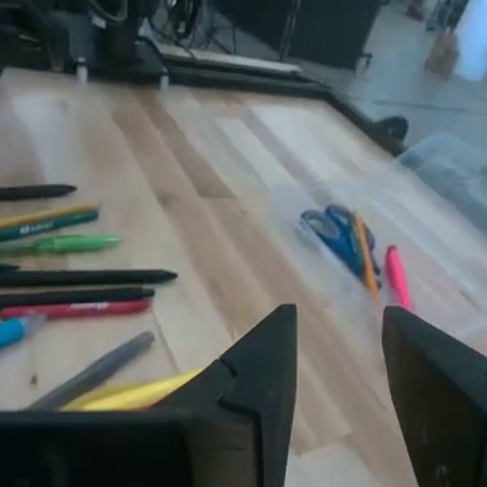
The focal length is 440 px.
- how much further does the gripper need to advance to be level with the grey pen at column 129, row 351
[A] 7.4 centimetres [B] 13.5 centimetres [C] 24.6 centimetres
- B
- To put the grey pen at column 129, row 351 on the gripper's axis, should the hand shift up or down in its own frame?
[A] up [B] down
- B
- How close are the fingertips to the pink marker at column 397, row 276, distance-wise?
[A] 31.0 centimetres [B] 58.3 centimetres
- A
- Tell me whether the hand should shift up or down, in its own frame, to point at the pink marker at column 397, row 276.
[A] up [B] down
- B
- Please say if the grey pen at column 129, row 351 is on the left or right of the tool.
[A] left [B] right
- A
